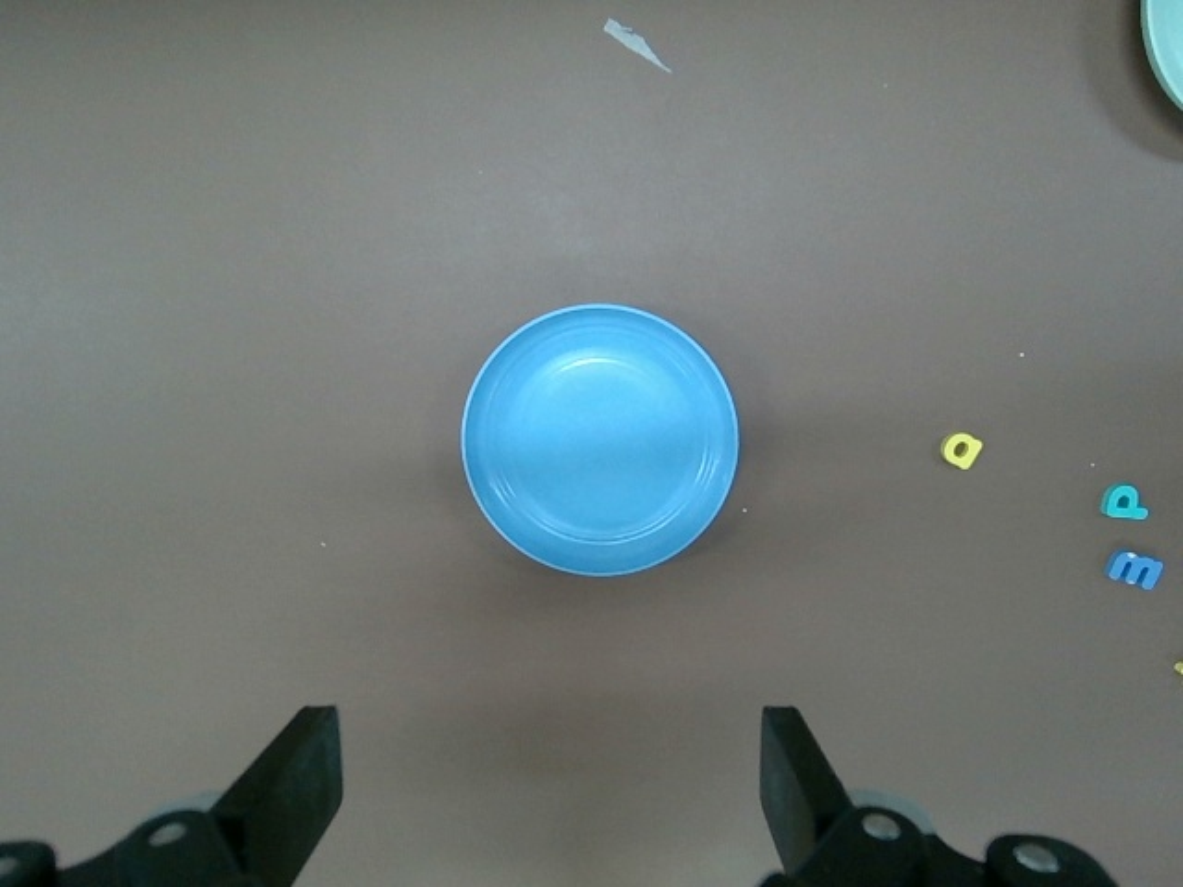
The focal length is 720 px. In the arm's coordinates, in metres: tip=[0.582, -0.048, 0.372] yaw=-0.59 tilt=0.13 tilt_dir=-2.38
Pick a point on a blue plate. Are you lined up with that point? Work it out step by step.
Blue plate: at (601, 429)
Where the gripper would land: (597, 426)
Error right in the image ≈ 0.003 m
Error up in the image ≈ -0.002 m
Image right, in the arm's axes = (cos(yaw), sin(yaw)) = (cos(-0.59), sin(-0.59)) = (0.831, -0.556)
Image up, in the arm's axes = (-sin(yaw), cos(yaw)) = (0.556, 0.831)
Move = error right · image right + error up · image up = 0.003 · (0.831, -0.556) + (-0.002) · (0.556, 0.831) = (0.001, -0.003) m
Goal = tip + move = (0.582, -0.048) + (0.001, -0.003) = (0.583, -0.051) m
Length of the move = √(0.001² + (-0.003)²) = 0.003 m
Lined up (within 0.02 m)? 0.003 < 0.02, so yes
